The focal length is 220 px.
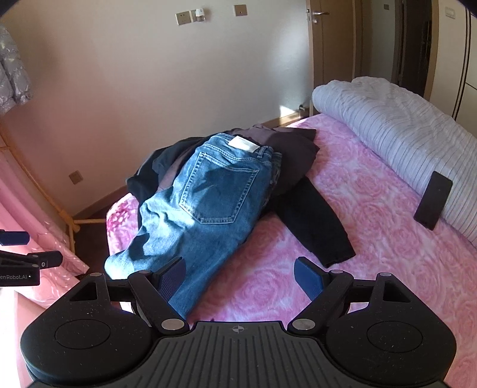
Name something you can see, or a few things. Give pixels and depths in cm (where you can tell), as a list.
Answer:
- jeans (196, 209): 43.4 cm
- black phone (434, 199)
- rolled striped quilt (396, 134): 43.5 cm

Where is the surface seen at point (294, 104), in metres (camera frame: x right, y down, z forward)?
(0.372, -0.600, 1.243)

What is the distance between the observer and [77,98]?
0.773 m

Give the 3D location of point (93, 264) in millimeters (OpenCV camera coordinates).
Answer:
(-754, 337, 991)

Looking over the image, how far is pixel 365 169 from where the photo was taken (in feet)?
1.677

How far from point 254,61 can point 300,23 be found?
1.242 feet

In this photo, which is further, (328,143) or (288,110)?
(288,110)

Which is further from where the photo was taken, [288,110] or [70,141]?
[288,110]

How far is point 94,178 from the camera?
43.31 inches

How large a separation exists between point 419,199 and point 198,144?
59.5 centimetres

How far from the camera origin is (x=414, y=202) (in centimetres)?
42.2

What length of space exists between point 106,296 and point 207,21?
1141mm

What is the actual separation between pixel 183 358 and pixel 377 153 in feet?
2.080

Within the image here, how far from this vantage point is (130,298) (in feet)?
0.258

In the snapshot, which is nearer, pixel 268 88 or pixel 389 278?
pixel 389 278

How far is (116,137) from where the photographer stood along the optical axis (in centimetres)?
102.1

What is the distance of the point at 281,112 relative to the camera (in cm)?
125.1

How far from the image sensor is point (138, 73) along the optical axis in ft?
2.758
